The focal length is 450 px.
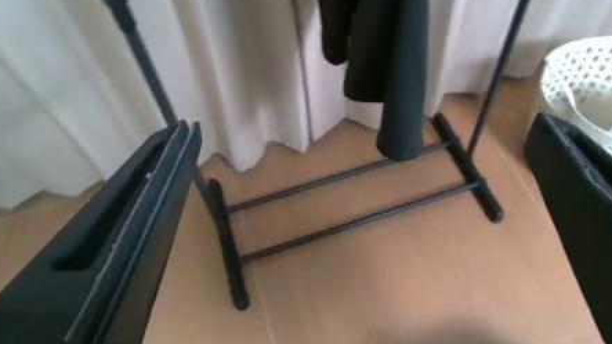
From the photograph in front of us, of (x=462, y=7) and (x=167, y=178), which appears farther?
(x=462, y=7)

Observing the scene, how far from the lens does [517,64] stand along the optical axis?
148.1 centimetres

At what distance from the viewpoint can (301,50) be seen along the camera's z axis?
3.699 ft

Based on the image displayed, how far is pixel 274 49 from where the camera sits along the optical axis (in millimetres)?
1111

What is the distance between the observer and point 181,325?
3.937 feet

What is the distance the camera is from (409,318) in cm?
115.7

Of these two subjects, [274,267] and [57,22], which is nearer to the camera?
[57,22]

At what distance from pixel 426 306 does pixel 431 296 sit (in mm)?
31

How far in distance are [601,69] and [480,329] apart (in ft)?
2.803

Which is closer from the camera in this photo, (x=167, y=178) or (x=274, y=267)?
(x=167, y=178)

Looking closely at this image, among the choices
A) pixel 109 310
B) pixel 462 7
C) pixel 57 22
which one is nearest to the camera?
pixel 109 310

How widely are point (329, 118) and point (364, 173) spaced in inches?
8.08

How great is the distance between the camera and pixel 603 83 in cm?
133.3

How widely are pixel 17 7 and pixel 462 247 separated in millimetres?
1181

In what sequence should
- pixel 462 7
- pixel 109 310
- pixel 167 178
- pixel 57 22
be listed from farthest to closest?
1. pixel 462 7
2. pixel 57 22
3. pixel 167 178
4. pixel 109 310

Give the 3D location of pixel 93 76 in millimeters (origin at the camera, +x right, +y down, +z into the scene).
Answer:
(-490, -221, 1054)

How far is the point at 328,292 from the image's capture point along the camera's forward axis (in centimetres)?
121.6

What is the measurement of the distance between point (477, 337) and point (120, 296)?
1148 mm

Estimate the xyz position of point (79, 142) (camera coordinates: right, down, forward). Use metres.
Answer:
(-0.573, -0.075, 1.168)

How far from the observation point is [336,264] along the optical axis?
125.4 centimetres

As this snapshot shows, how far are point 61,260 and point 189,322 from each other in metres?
1.139

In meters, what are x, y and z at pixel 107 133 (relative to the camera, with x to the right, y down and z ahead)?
(-0.517, -0.103, 1.198)

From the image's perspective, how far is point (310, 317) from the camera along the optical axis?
1183 millimetres
